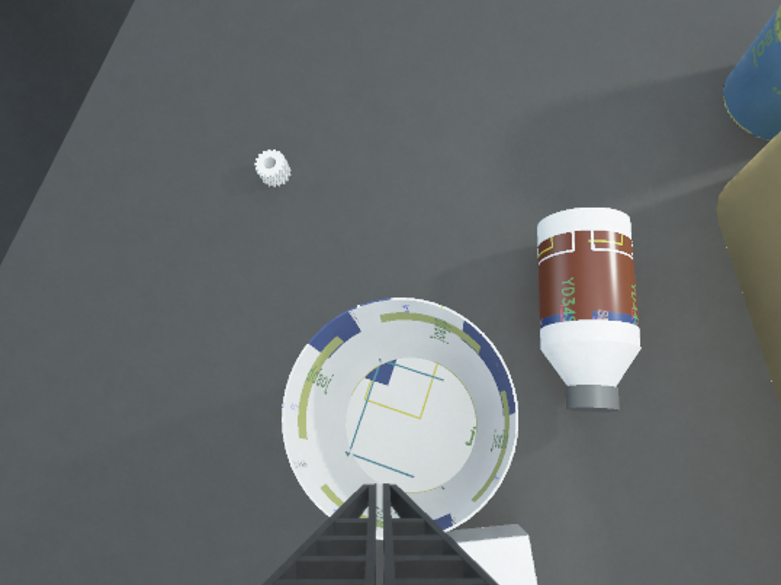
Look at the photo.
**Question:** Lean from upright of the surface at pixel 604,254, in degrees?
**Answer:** about 79°

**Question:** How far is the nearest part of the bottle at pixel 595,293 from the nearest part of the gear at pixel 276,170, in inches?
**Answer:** about 7.6 inches

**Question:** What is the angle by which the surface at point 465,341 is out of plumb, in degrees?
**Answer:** about 7°

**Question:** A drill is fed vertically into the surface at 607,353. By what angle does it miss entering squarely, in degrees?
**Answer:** about 36°

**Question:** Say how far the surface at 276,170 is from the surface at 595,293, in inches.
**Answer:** about 9.6 inches

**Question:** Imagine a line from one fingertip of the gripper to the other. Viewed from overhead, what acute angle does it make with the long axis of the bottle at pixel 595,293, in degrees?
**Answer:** about 86°

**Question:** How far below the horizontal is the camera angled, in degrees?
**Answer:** about 73°

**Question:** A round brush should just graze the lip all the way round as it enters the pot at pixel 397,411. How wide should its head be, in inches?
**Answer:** about 4.6 inches

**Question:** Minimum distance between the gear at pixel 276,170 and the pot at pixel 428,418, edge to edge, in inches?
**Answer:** about 6.1 inches

